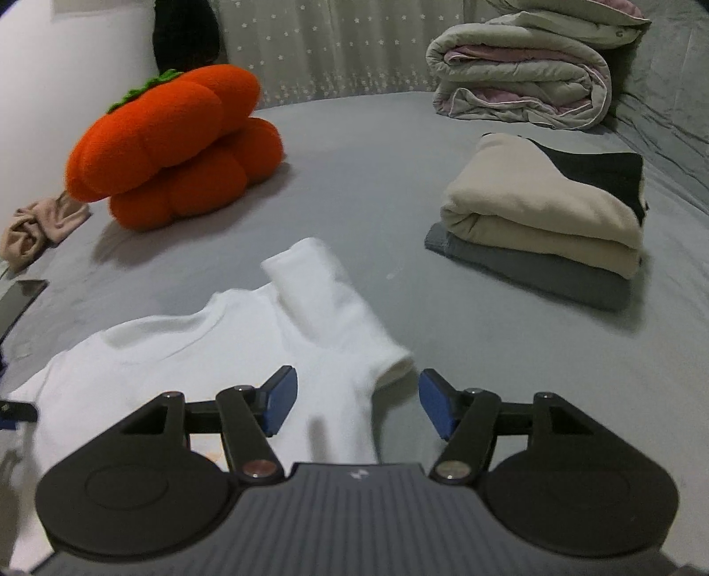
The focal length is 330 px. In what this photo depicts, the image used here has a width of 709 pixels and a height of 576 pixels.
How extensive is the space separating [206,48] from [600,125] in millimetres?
2099

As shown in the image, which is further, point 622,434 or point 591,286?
point 591,286

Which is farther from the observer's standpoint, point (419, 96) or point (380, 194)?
point (419, 96)

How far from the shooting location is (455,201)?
0.815 ft

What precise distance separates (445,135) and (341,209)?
0.349m

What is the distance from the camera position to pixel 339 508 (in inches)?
1.87

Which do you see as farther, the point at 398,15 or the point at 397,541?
the point at 398,15

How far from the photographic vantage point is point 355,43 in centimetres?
150.0

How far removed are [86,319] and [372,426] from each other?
0.354m

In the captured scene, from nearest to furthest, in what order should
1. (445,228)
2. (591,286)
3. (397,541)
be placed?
(397,541), (591,286), (445,228)

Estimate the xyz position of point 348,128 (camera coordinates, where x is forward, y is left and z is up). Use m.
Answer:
(0.695, 0.024, 0.386)

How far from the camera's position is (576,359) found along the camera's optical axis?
0.191 m

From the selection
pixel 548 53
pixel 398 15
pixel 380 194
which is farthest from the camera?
pixel 398 15

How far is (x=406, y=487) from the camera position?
53mm

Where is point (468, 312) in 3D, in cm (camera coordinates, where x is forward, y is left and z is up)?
(24.0, -8.2, -1.2)

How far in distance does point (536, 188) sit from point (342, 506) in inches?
9.46

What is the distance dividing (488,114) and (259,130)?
0.527m

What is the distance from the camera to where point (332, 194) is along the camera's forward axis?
423 millimetres

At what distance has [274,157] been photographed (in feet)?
1.546

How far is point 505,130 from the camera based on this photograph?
23.36 inches

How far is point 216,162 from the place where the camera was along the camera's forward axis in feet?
1.291

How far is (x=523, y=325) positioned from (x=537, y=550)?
0.211 meters

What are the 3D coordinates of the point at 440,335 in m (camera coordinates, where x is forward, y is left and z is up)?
(0.227, -0.057, -0.027)
